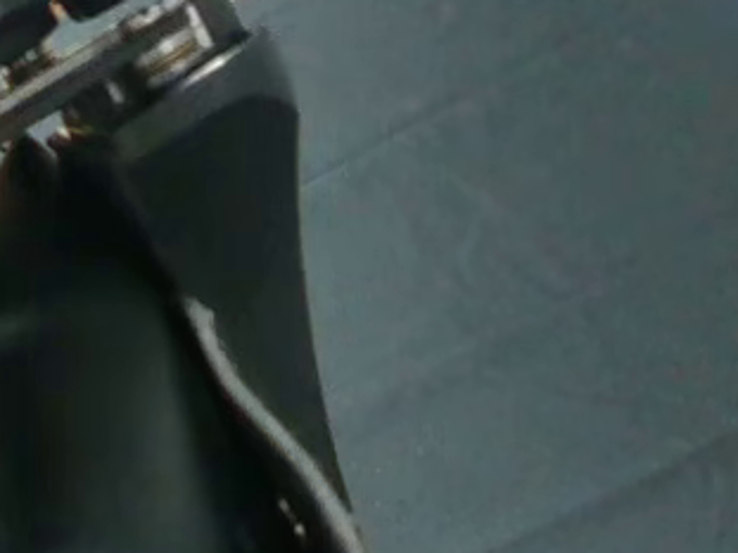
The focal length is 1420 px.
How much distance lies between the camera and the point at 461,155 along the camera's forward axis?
59.2 centimetres

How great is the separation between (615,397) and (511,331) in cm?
4.8

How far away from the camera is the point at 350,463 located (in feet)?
1.546

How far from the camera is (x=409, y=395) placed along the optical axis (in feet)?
1.613

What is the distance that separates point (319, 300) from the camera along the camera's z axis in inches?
21.12

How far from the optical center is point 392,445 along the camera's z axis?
476 mm

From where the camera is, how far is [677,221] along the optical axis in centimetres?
54.0

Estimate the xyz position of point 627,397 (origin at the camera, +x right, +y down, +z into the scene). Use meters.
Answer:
(0.084, 0.040, 0.477)

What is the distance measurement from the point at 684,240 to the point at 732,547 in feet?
0.457

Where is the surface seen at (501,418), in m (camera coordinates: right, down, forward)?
(0.044, 0.047, 0.477)

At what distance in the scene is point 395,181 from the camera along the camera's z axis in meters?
0.585

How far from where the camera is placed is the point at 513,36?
2.137ft

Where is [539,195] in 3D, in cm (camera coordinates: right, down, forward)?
(6.5, -3.0, 56.4)

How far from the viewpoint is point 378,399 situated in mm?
492
